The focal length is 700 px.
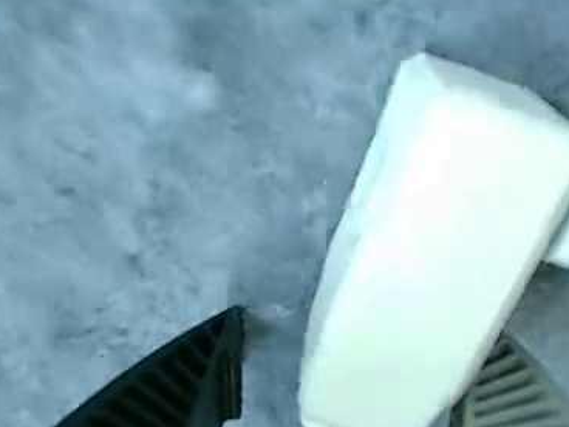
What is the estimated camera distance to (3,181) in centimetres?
10.9

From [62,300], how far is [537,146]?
7.9 centimetres

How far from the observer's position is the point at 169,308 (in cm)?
11.9

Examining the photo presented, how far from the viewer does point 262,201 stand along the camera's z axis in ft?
0.37

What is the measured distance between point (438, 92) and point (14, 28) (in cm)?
6.0

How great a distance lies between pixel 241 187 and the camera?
11.1cm

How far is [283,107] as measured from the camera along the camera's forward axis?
0.11 metres

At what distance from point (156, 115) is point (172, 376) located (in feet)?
0.13

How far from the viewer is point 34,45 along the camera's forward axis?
0.10 m

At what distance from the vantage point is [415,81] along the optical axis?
0.314ft

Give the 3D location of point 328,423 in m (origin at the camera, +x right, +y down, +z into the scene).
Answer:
(0.007, 0.033, 0.109)

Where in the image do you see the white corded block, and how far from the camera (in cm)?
[447, 251], 9.3 cm

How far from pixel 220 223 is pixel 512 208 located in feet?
0.15

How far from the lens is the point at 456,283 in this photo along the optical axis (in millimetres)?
95

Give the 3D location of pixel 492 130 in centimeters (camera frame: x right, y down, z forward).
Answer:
(2.5, -1.0, 8.6)
